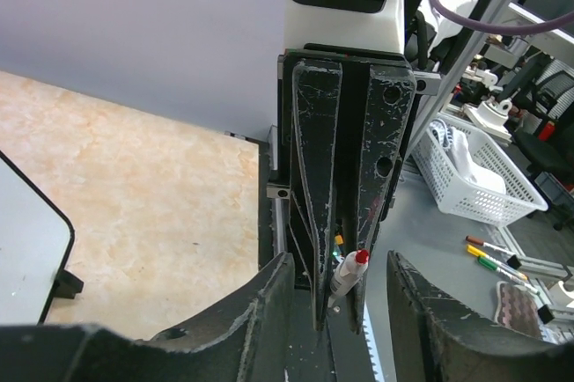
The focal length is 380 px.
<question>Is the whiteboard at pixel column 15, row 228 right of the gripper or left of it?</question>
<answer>Left.</answer>
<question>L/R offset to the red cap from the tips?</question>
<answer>Right by 0.8 cm.</answer>
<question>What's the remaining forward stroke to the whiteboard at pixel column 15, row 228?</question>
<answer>11.8 cm.</answer>
